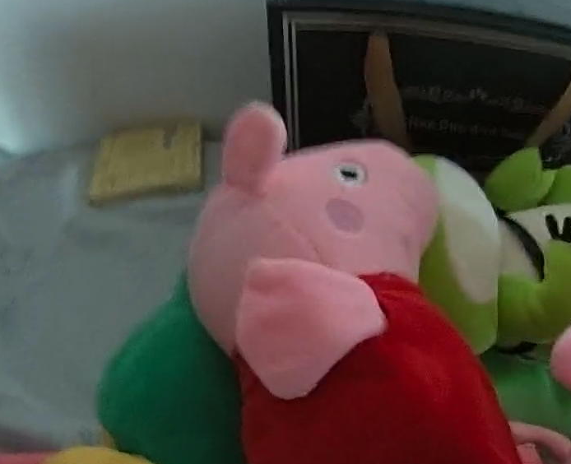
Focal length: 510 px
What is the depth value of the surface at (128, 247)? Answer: I'd estimate 39.8 cm.
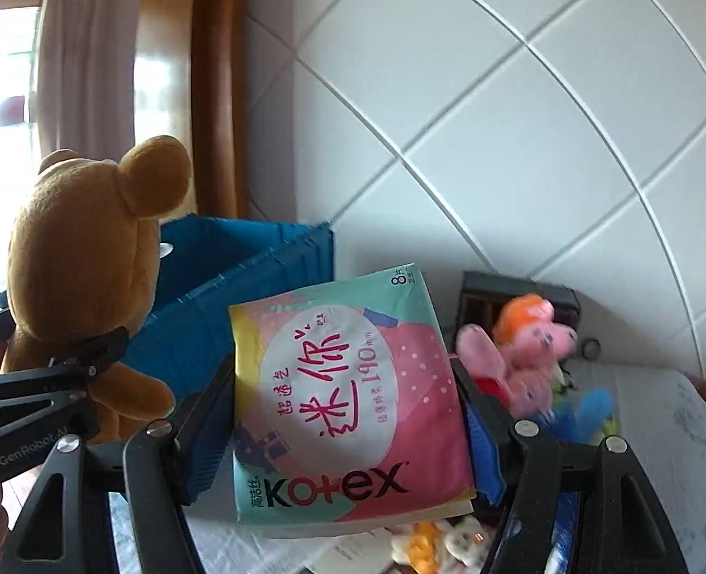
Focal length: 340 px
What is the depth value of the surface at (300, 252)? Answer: I'd estimate 56.4 cm.
